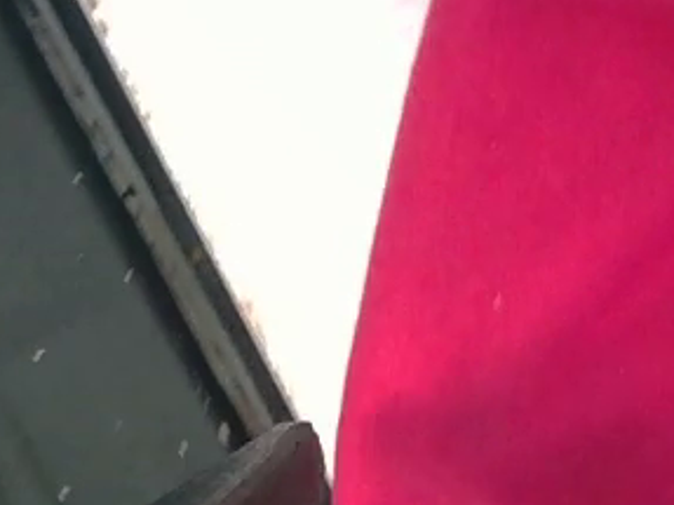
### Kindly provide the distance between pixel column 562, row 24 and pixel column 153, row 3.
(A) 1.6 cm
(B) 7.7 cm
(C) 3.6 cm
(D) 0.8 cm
B

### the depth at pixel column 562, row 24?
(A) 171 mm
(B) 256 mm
A

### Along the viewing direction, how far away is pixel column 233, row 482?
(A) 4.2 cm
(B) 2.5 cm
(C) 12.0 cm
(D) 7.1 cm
C

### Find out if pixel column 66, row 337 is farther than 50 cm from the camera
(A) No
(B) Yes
A

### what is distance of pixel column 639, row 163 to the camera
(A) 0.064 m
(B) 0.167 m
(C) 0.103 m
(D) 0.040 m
B

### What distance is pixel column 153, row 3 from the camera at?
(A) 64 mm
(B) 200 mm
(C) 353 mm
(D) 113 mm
B

